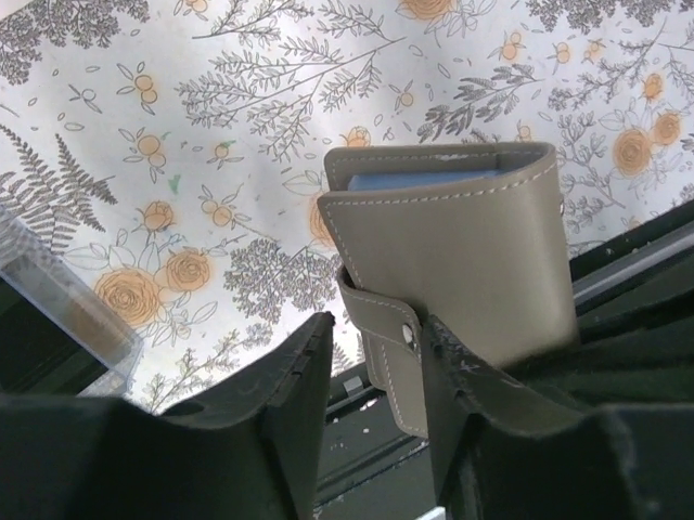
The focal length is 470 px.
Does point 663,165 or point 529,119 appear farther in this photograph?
point 663,165

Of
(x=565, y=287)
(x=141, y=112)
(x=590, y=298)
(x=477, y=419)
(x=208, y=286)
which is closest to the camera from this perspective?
(x=477, y=419)

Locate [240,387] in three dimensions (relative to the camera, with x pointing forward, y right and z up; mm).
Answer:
(88, -20, -24)

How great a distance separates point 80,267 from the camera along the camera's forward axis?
302 millimetres

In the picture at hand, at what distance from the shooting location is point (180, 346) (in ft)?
1.06

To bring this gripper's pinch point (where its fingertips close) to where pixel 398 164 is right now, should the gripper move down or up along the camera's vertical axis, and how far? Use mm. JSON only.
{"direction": "up", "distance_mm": 49}

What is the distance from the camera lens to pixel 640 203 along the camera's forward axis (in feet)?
1.28

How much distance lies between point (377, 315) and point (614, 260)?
33.5cm

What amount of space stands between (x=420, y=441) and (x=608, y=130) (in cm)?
30.0

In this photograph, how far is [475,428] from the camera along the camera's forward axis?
66 millimetres

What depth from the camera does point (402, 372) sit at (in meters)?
0.16

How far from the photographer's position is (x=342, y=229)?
138mm

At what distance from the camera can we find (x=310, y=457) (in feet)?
0.36

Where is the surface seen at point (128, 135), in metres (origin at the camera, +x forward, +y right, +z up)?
(0.295, -0.133, 0.076)

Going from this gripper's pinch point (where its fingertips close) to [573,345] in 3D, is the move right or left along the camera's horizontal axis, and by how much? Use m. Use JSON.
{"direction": "right", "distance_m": 0.059}

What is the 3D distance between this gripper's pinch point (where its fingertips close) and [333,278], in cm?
19.1

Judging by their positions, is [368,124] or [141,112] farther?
[368,124]

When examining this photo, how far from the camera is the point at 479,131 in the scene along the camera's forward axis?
34.5 cm

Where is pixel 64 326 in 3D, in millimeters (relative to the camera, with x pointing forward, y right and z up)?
(245, -143, -34)

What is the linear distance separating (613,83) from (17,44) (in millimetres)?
411

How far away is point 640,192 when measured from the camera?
0.39m

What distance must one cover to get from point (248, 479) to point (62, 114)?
0.964 feet

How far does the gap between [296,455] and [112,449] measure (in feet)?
0.20

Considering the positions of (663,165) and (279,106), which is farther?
(663,165)

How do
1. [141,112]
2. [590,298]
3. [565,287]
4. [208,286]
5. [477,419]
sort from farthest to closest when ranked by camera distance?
[590,298]
[208,286]
[141,112]
[565,287]
[477,419]

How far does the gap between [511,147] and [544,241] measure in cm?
2.6

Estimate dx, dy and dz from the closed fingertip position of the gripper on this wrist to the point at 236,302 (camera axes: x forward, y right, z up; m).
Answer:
(0.178, -0.084, -0.009)
